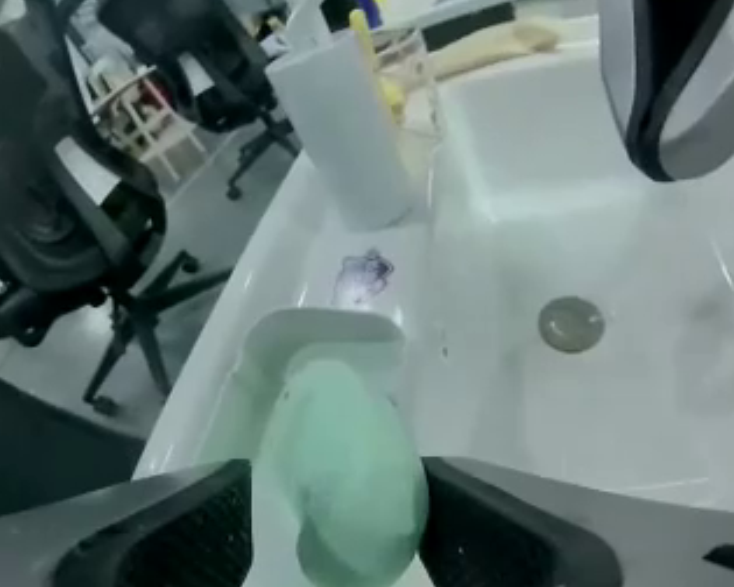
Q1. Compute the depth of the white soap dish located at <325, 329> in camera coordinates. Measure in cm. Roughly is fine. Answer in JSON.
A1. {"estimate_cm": 17}

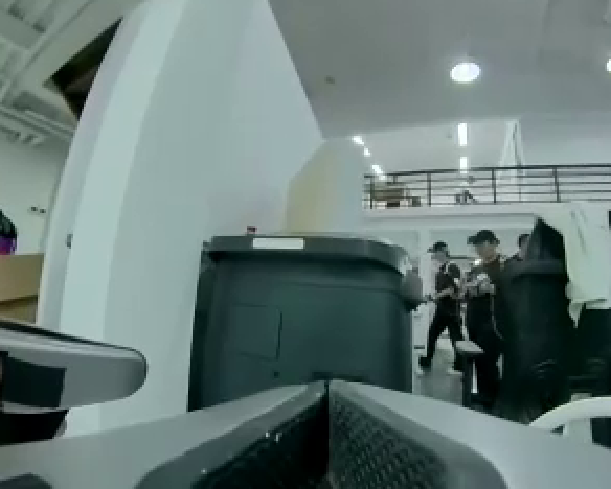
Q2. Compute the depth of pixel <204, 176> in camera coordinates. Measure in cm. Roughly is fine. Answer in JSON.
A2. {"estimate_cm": 80}

